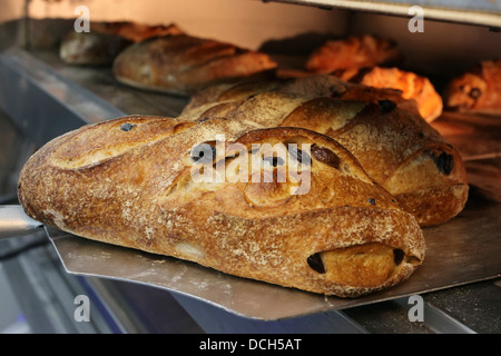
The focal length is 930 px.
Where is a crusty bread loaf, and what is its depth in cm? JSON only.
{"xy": [225, 213], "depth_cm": 62.5}
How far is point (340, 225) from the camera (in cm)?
61.2
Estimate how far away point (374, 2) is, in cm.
62.1
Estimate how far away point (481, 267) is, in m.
0.666
